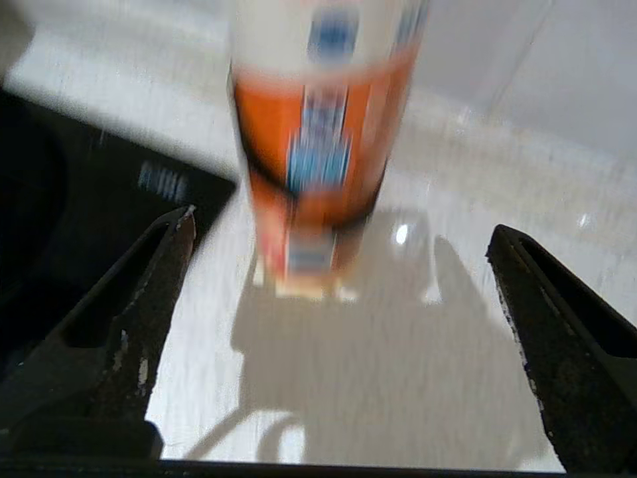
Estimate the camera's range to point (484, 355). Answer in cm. 19.6 centimeters.
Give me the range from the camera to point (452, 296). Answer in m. 0.208 meters.
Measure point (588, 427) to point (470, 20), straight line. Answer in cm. 21.2 centimeters.
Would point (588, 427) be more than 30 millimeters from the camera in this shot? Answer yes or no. Yes.
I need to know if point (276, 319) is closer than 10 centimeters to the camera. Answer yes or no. No.
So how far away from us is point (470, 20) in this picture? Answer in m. 0.227 meters.
